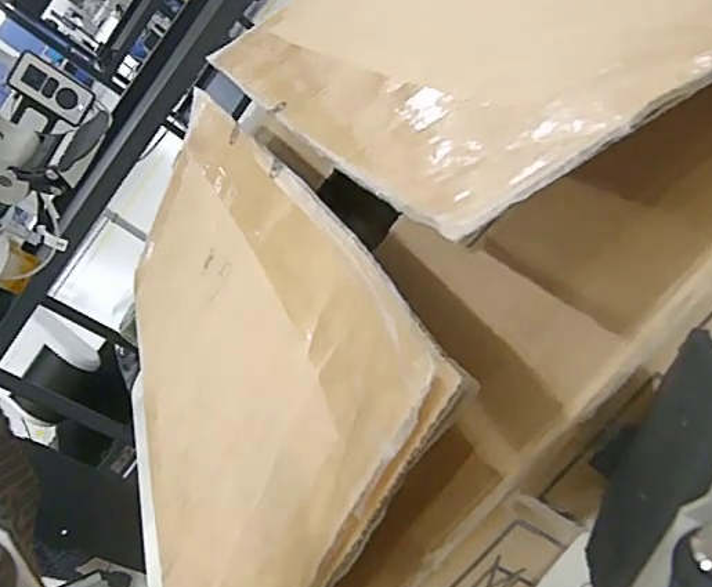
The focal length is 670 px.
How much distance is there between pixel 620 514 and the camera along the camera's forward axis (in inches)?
3.71

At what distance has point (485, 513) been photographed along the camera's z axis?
0.13 m

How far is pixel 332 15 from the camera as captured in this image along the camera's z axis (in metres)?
0.27

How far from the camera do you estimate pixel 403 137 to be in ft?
0.50

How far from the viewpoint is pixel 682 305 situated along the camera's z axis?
121mm

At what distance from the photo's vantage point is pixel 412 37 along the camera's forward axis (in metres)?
0.20

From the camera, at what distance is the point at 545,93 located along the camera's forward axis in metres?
0.13

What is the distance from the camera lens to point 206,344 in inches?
8.93

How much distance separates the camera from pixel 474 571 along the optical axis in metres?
0.13
